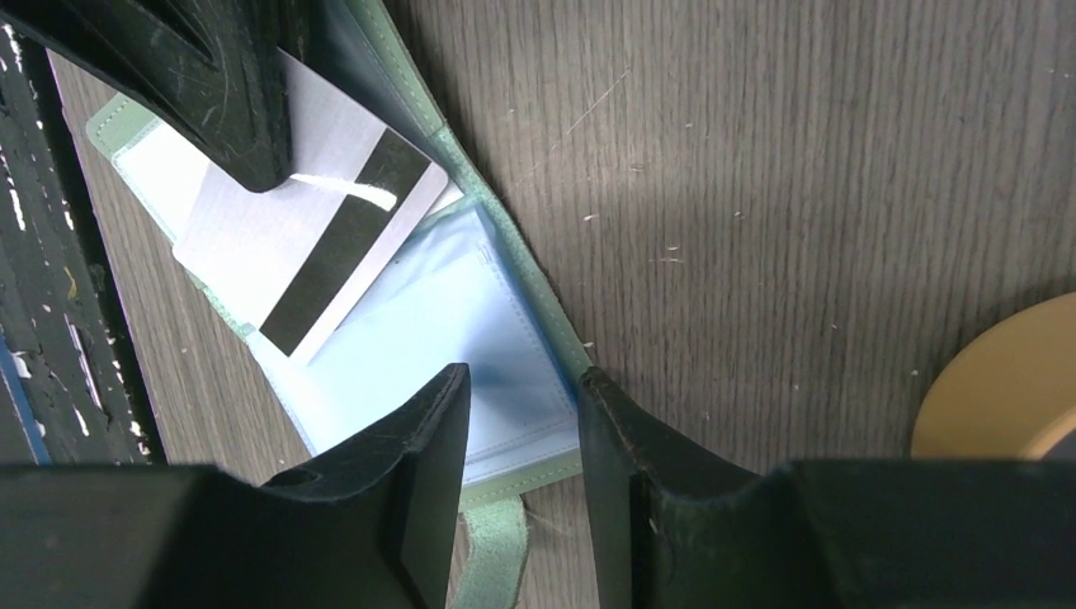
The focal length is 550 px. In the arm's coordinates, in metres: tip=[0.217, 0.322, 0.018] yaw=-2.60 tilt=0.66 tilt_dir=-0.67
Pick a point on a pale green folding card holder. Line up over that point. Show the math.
Pale green folding card holder: pixel (393, 94)
Where the gripper would land: (520, 377)
Gap right in the picture: about -0.033 m
Gap up in the picture: about 0.073 m
Picture right, in the arm's axes = (cos(yaw), sin(yaw)) = (cos(-2.60), sin(-2.60)) = (-0.857, -0.516)
Picture up, in the arm's axes = (-sin(yaw), cos(yaw)) = (0.516, -0.857)
Move = gap right * picture right + gap up * picture up = -0.033 * (-0.857, -0.516) + 0.073 * (0.516, -0.857) = (0.066, -0.046) m
Goal = tip + move = (0.217, 0.322) + (0.066, -0.046) = (0.283, 0.276) m
Length of the move = sqrt(0.066^2 + (-0.046)^2) = 0.080 m
Lined up before moving (within 0.02 m)? 0.080 >= 0.02, so no
